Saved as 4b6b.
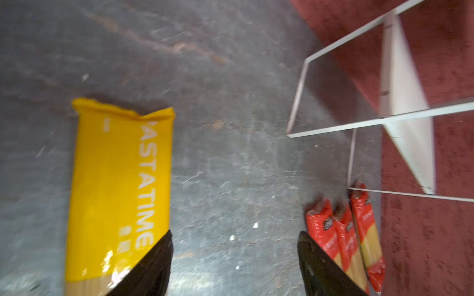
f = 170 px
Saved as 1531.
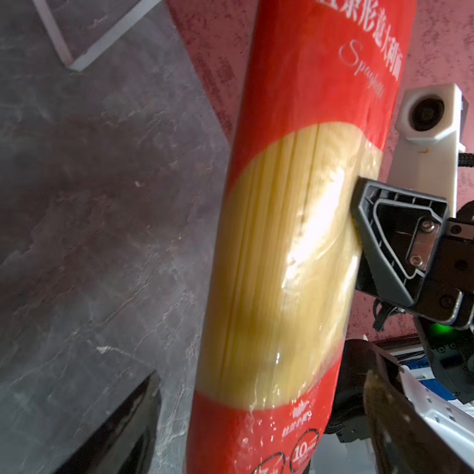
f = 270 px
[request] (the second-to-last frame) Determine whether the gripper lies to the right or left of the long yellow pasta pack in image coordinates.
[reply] right
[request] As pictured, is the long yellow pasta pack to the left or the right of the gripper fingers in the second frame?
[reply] right
